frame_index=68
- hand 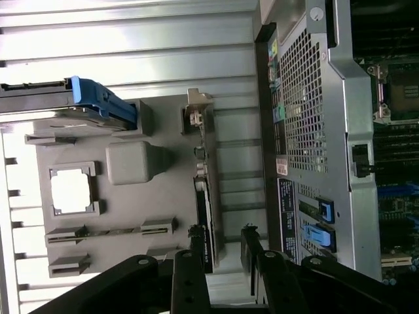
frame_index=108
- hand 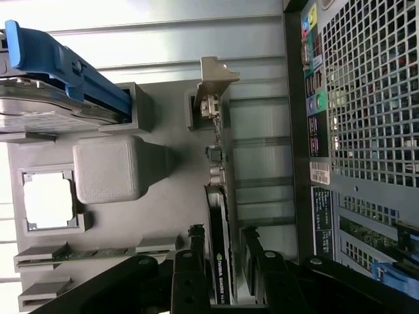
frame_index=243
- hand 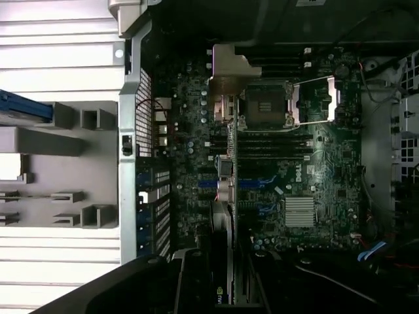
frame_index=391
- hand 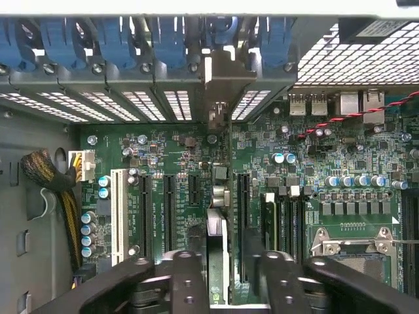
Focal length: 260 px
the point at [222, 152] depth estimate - 22.0 cm
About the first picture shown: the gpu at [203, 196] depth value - 24.1 cm
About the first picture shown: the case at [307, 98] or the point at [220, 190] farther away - the point at [220, 190]
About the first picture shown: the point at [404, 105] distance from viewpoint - 30.2 cm
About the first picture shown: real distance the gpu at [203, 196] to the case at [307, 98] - 12.4 cm
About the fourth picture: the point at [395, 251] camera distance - 22.2 cm
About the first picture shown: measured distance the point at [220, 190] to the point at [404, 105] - 24.1 cm
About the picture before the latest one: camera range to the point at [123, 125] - 25.0 cm
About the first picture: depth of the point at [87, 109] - 17.2 cm
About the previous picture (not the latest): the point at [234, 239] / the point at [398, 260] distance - 30.2 cm
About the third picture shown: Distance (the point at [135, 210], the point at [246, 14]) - 26.2 cm
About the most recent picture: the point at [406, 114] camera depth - 22.5 cm
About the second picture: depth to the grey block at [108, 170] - 10.8 cm
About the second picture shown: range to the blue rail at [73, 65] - 12.0 cm
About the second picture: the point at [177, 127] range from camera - 25.0 cm
